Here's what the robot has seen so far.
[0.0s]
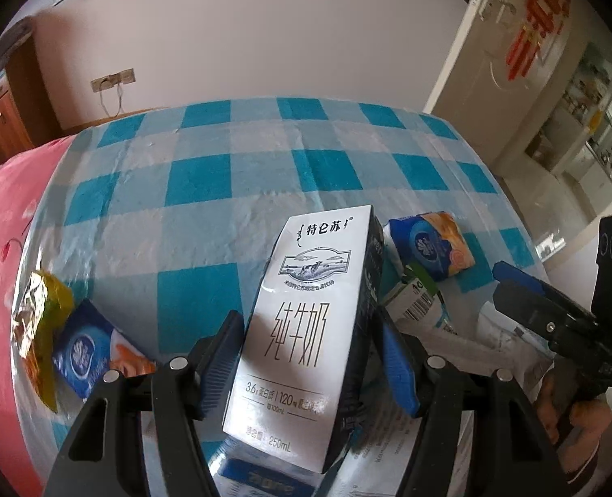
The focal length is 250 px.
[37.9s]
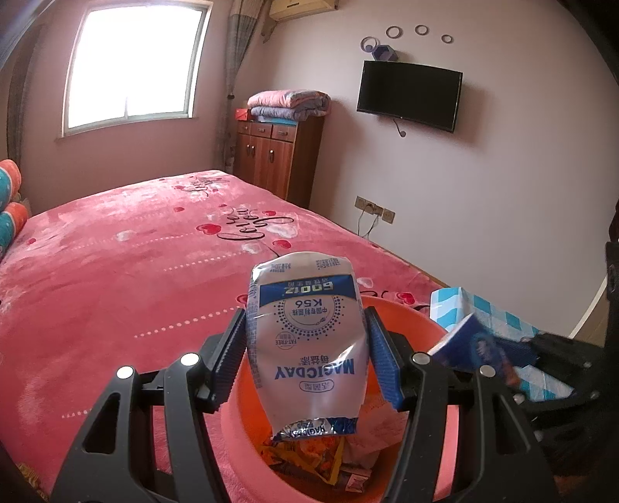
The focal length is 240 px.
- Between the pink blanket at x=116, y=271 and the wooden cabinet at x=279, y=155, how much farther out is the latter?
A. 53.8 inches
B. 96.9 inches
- A.
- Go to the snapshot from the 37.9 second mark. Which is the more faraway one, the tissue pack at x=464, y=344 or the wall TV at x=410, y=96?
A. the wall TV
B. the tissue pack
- A.
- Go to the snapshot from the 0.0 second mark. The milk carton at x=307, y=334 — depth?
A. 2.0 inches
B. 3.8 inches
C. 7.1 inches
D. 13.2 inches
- B.
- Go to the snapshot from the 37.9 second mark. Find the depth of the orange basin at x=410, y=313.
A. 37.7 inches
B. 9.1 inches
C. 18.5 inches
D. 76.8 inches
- B.
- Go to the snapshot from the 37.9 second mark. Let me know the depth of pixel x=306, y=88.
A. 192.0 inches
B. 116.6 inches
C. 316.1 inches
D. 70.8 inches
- D.
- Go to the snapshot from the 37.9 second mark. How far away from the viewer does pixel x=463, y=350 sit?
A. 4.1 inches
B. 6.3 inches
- A.
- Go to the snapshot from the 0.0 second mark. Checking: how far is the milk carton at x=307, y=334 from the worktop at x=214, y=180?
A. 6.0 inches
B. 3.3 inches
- A.
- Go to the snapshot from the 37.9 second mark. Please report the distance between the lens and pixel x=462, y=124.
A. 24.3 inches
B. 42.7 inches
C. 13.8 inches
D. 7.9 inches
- B.
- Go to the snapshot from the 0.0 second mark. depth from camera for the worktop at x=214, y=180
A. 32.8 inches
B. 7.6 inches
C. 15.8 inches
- B.
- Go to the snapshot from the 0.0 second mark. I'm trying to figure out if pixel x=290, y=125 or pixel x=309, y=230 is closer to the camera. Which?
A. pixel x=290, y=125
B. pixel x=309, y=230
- B.
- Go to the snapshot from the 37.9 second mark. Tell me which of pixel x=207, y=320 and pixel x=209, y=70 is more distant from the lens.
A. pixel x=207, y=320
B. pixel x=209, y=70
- B.
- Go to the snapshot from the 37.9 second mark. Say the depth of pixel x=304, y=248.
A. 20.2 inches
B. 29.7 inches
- B.
